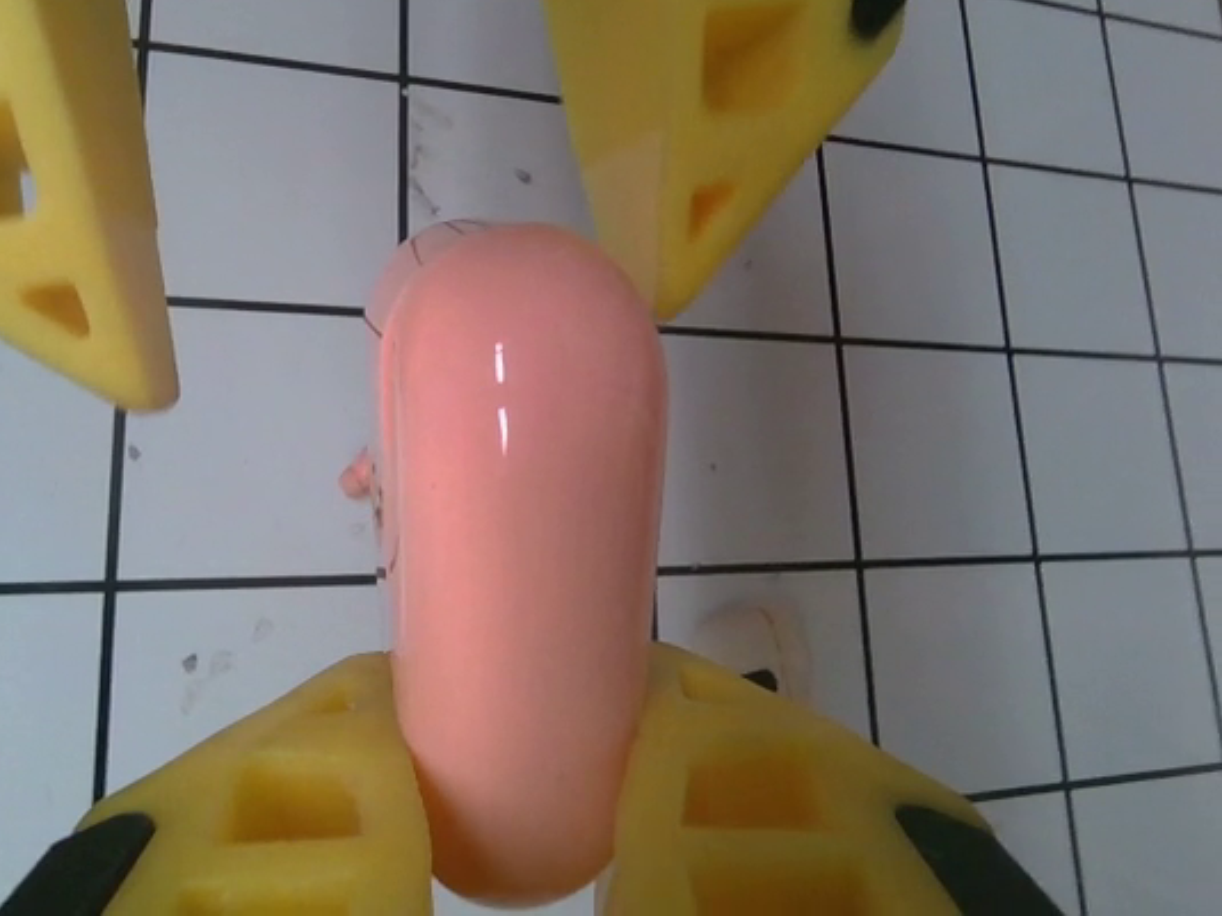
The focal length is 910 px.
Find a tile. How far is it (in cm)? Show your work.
Location: (937, 458)
Edge pixels: (928, 352), (947, 557)
Span in pixels = √((947 - 928)² + (557 - 352)²) = 206 px
Physical span ≈ 9.4 cm
Distance from the camera = focal length × physical span / span in pixels = 910 × 9.4 / 206 = 41.5 cm
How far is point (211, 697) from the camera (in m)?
0.303
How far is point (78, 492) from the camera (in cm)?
30.3
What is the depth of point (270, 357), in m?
0.331
